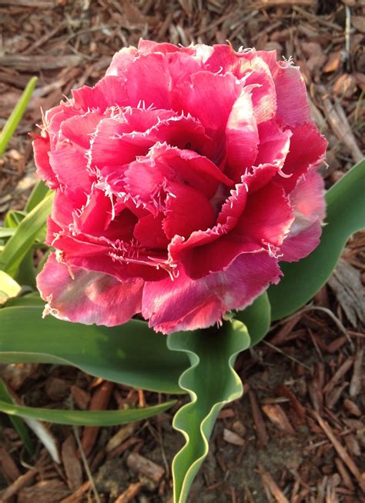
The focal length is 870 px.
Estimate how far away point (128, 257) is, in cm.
26.3
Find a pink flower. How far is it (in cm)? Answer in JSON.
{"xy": [179, 186], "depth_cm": 26.0}
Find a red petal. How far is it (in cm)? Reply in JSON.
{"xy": [88, 294], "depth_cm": 28.6}
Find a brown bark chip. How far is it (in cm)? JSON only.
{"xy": [71, 463], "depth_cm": 38.5}
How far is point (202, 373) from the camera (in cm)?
31.9
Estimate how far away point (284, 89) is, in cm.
28.3
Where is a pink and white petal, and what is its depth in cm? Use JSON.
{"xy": [206, 294], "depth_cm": 27.2}
